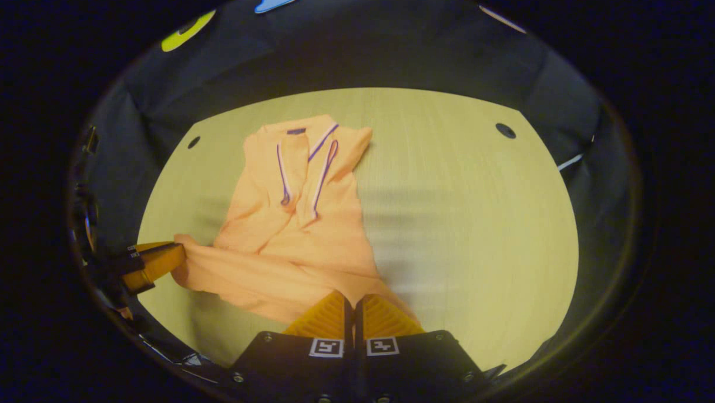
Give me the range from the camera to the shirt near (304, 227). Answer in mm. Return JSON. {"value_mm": 225}
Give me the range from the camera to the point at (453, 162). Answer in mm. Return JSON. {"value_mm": 277}
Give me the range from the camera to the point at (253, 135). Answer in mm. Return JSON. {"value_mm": 355}
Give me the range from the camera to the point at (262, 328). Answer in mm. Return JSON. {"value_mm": 165}
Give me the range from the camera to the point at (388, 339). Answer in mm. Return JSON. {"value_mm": 64}
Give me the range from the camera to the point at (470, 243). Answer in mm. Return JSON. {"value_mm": 207}
